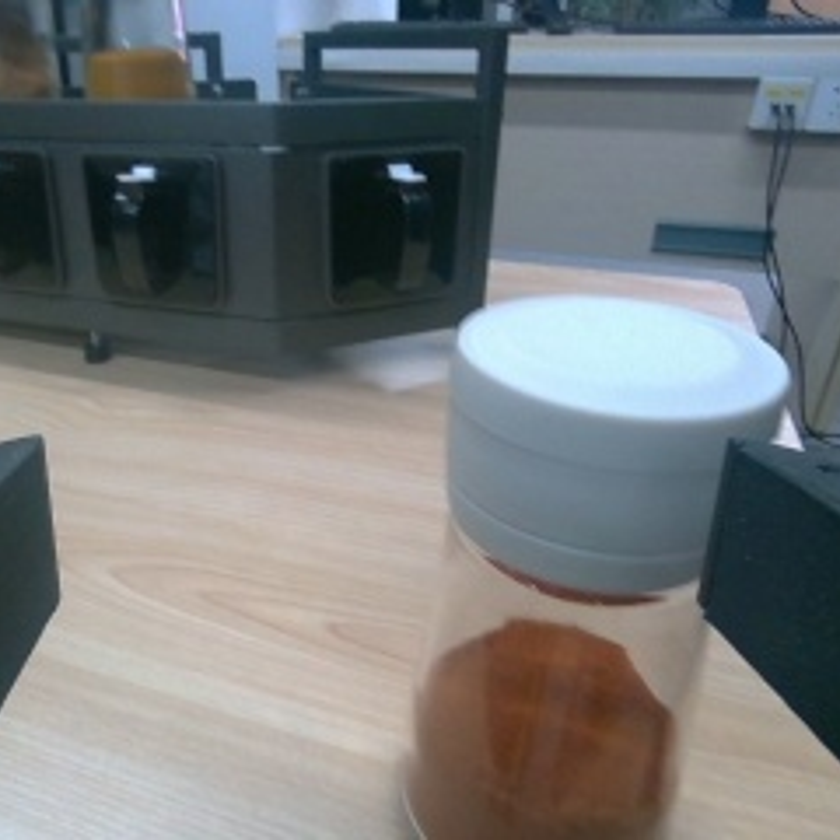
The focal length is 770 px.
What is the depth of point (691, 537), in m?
0.147
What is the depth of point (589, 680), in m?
0.166
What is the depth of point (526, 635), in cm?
16.7
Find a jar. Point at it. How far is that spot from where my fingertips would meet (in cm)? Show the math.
Where the fingertips would meet: at (370, 465), depth ~ 11.2 cm
Jar: at (134, 43), depth ~ 48.6 cm
Ahead = object depth - fingertip depth = 48.6 - 11.2 = 37.4 cm
Right of the fingertips ~ -12.1 cm
Down from the fingertips ~ -24.8 cm
Straight-line distance = sqrt(ahead**2 + right**2 + down**2) = sqrt(37.4**2 + (-12.1)**2 + (-24.8)**2) = 46.5 cm
